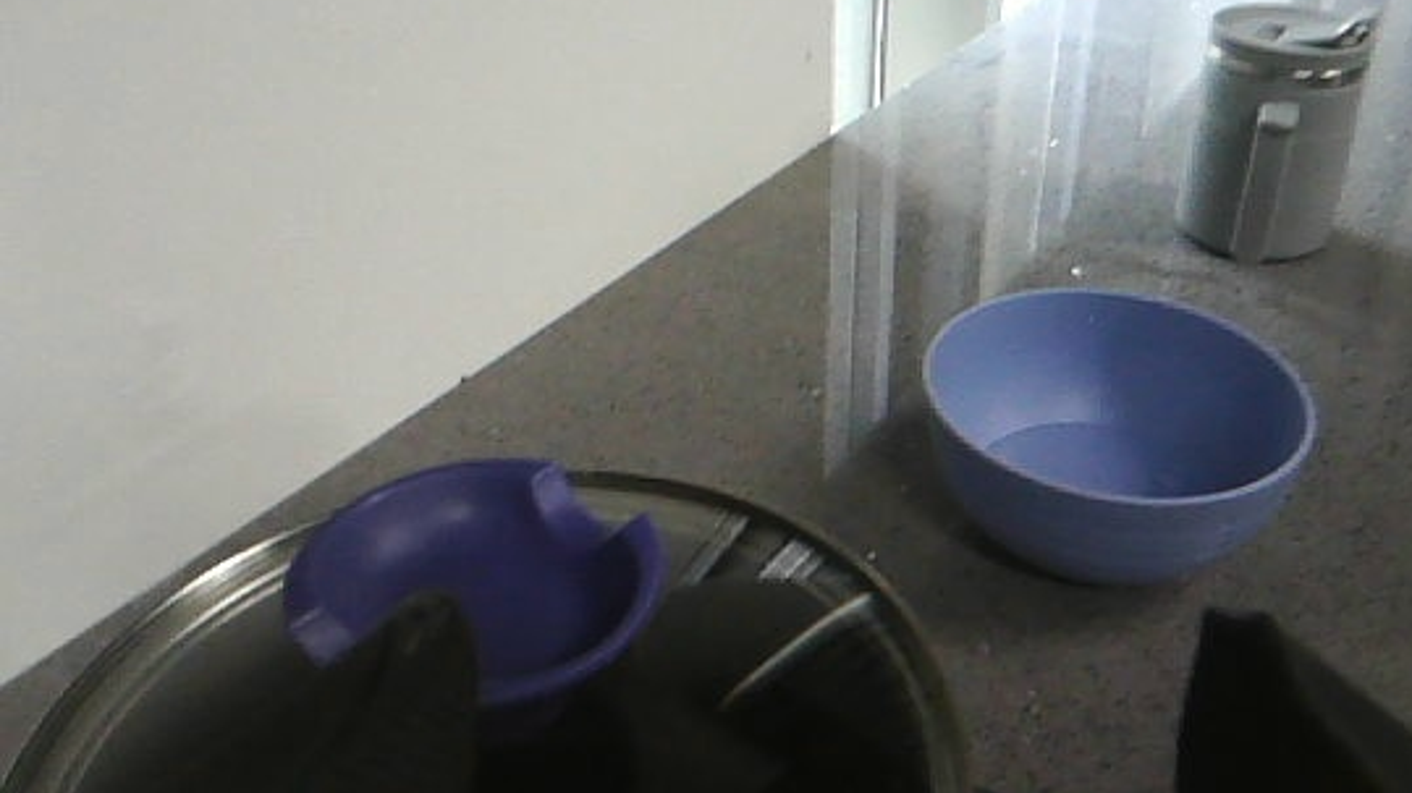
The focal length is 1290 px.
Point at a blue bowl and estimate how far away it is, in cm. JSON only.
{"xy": [1119, 435], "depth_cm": 56.2}
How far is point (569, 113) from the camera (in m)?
0.60
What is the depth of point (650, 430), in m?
0.57
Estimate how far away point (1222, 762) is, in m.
0.10
